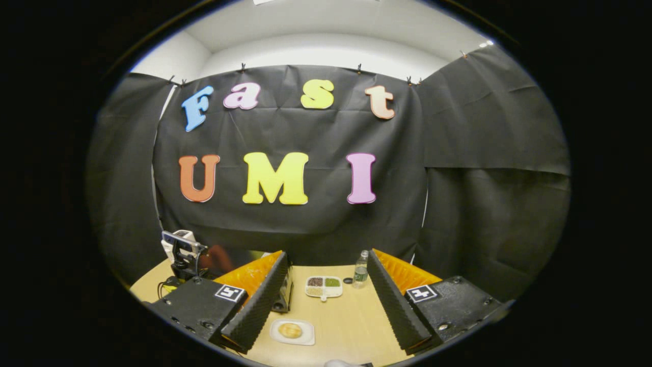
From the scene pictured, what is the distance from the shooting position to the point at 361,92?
92.5cm

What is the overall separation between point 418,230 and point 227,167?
1237 mm

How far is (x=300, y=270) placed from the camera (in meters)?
0.713

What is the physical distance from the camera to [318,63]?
87.5 centimetres

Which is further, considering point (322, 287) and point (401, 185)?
point (401, 185)

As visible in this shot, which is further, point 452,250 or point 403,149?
point 403,149

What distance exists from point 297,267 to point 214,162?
78.6 cm

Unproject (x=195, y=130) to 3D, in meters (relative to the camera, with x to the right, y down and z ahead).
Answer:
(-0.817, -0.396, 0.705)

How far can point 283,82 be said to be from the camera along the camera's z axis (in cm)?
82.3

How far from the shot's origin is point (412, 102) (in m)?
0.938

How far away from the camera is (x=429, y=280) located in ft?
0.256

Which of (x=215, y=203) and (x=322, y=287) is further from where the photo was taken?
(x=215, y=203)

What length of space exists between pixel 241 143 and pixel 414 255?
1366 millimetres

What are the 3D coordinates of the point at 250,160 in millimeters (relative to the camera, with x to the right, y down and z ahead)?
(-408, -158, 803)

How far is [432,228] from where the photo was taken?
0.796 metres

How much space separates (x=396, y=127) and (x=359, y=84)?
17.64 inches

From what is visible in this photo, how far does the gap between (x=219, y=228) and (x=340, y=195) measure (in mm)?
710

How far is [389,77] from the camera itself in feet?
3.110

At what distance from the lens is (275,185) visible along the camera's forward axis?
0.819 m

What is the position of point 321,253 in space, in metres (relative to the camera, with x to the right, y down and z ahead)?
(-0.027, 0.418, 0.837)

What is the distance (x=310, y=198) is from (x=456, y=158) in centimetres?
82.3
